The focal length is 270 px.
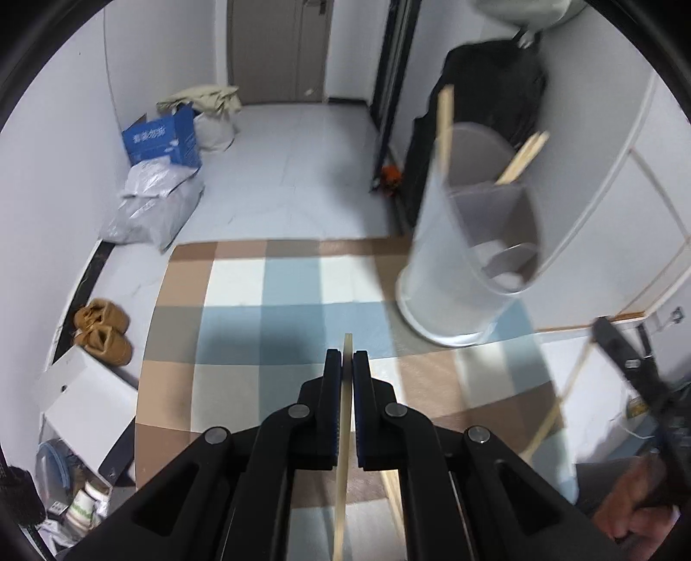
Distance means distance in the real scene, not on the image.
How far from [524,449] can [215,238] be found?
1016 millimetres

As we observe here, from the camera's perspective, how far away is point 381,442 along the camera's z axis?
6.6 centimetres

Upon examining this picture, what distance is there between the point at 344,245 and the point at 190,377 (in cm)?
22.8

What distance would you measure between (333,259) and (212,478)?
273 mm

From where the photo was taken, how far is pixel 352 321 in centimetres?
26.3

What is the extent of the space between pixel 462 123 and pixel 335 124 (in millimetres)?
1578

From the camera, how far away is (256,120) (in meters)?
1.59

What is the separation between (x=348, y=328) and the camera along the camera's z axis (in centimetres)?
25.8

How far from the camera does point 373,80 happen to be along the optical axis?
1759mm

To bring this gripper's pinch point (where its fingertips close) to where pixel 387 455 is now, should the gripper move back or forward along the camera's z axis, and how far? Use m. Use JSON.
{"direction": "back", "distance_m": 0.068}

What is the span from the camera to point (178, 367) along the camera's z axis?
0.687ft

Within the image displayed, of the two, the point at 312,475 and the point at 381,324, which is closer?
the point at 312,475

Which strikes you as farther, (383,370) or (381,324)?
(381,324)

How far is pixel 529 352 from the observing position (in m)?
0.26

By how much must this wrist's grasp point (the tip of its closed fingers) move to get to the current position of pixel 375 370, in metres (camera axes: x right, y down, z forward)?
(0.029, 0.035, 0.106)

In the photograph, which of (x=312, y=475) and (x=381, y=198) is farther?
(x=381, y=198)

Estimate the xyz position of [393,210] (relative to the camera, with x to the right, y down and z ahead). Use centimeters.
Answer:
(20.2, -34.7, 105.9)

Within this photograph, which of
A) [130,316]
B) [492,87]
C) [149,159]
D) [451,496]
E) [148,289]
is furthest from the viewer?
[149,159]

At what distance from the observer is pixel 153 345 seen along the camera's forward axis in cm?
21.5

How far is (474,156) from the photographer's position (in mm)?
185

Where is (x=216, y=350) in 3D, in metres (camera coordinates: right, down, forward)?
(-0.121, 0.053, 0.227)

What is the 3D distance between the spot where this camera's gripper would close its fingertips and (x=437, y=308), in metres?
0.12

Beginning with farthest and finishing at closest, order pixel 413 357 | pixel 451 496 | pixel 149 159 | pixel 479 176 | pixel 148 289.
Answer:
pixel 149 159 > pixel 148 289 > pixel 413 357 > pixel 479 176 > pixel 451 496

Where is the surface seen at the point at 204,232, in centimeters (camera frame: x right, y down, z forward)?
(-52.9, -23.3, 88.8)

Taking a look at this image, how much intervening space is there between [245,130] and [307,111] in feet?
1.98

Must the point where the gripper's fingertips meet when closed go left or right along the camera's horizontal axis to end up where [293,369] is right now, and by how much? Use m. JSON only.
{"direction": "left", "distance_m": 0.046}

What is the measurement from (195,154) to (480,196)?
4.494ft
